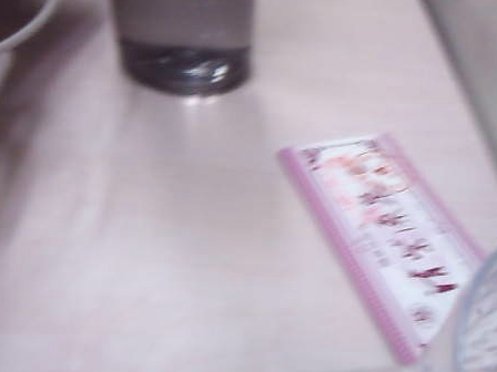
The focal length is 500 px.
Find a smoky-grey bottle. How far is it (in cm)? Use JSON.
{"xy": [182, 39], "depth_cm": 24.3}
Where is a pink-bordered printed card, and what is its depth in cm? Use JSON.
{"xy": [391, 238], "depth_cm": 21.0}
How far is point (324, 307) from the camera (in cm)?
18.5
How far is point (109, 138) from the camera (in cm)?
22.8
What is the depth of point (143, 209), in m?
0.203
